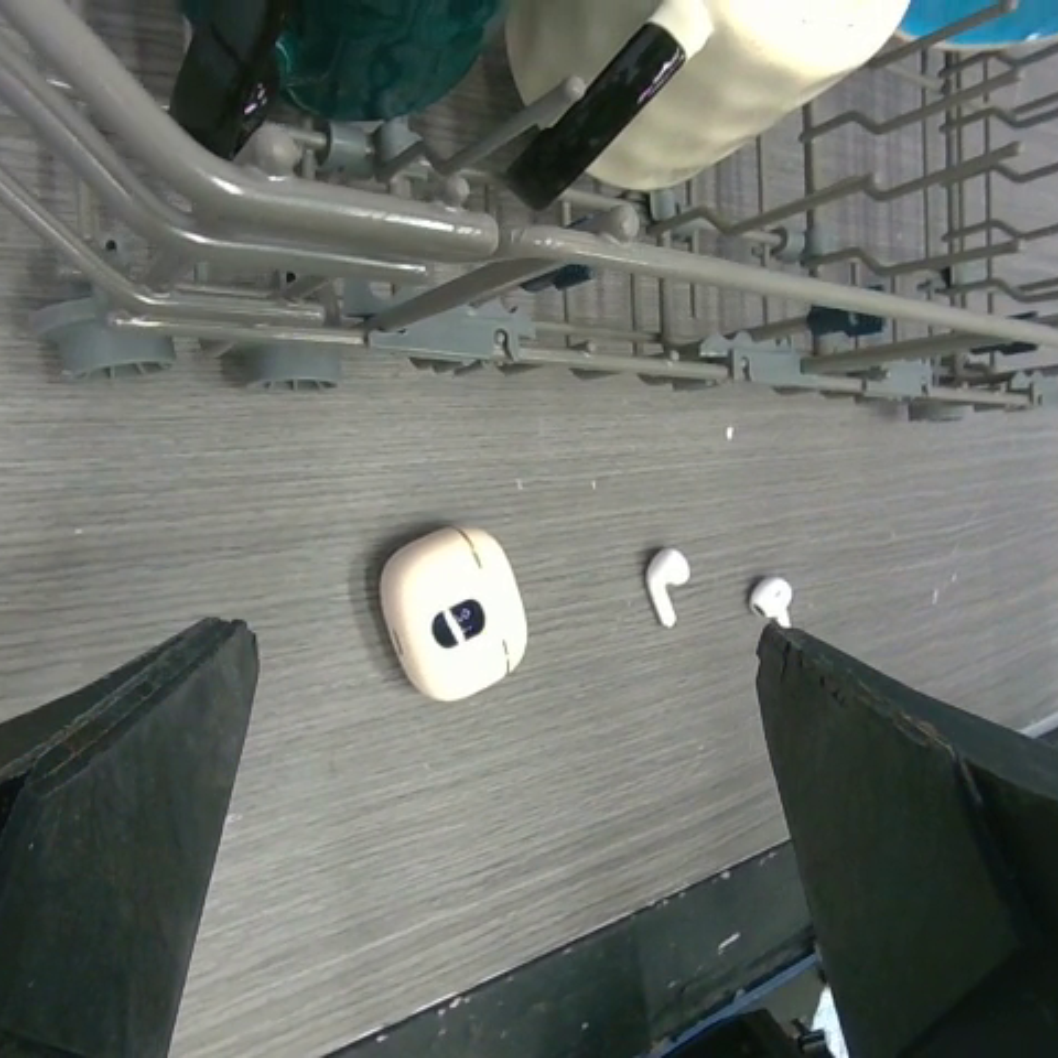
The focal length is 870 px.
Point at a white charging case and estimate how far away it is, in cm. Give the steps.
Pixel: (450, 600)
Edge pixels: (425, 538), (485, 687)
Apparent span = √((485 − 425)² + (687 − 538)²) = 161 px
Actual span ≈ 5.1 cm
Depth = focal length × actual span ÷ apparent span = 870 × 5.1 ÷ 161 = 27.6 cm
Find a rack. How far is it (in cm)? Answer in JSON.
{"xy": [382, 236], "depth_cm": 10.9}
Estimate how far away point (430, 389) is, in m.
0.29
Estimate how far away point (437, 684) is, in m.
0.27
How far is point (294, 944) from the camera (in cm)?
26.2
